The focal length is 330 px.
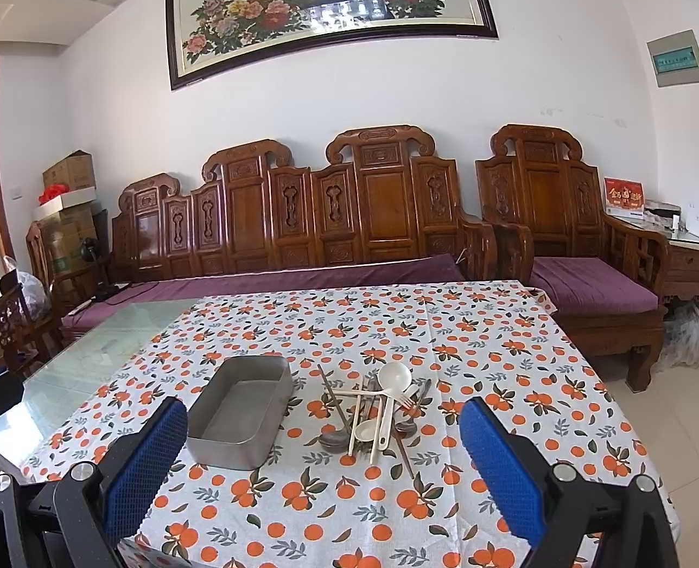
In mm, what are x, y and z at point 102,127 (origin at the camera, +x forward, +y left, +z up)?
(1673, 1686, 1153)

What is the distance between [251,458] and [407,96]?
64.39 inches

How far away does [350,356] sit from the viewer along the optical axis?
62.7 cm

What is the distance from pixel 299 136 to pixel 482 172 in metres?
0.925

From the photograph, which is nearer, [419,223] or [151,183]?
[419,223]

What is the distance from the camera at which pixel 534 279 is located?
1.076 meters

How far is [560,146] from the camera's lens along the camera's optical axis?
4.437 ft

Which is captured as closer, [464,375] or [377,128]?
[464,375]

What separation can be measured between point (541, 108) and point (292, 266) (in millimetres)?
1566

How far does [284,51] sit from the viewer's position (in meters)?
1.422

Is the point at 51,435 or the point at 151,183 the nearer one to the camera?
the point at 51,435

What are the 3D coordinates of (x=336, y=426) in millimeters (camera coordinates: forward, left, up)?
(451, 16, -204)

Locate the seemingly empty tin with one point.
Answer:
(239, 413)

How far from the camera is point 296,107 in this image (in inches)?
60.70

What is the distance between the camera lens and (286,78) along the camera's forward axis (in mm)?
1490

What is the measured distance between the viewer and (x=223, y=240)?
1.710 meters

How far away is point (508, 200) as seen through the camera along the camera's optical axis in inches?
57.21

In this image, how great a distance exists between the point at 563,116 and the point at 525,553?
1.871m
